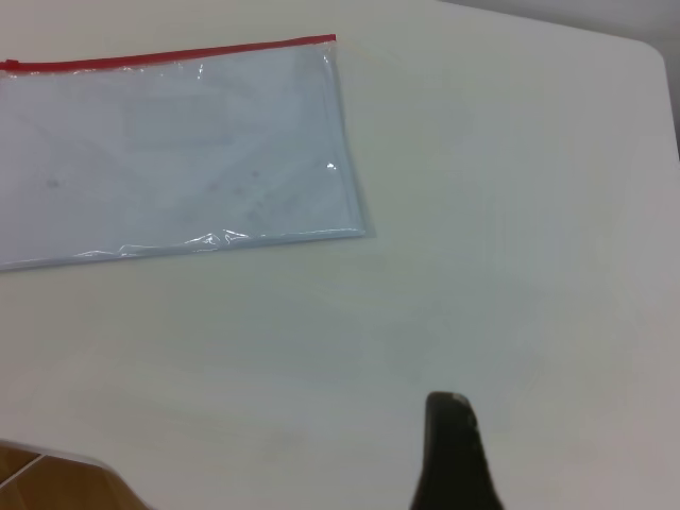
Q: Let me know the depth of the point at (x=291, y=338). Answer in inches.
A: Its depth is about 19.7 in.
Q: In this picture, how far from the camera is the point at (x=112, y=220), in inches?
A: Around 21.3 in.
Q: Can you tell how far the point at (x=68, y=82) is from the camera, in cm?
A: Around 61.5 cm.
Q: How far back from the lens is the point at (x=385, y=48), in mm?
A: It's about 678 mm away.
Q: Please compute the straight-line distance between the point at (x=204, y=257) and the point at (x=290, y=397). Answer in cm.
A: My estimate is 13.9 cm.
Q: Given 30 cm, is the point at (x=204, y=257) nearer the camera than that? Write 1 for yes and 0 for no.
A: 0
